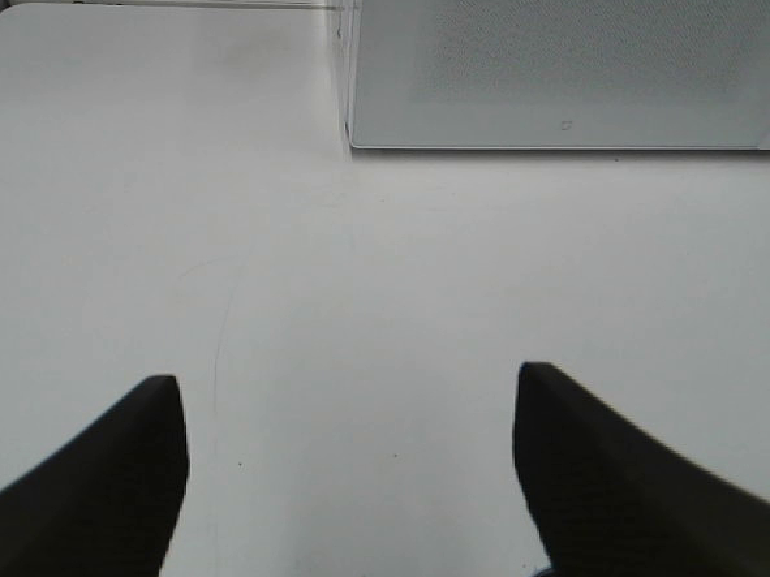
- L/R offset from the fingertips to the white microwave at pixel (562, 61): right by 15.9 cm
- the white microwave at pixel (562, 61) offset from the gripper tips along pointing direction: 38.9 cm
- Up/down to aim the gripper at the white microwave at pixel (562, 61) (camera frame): up
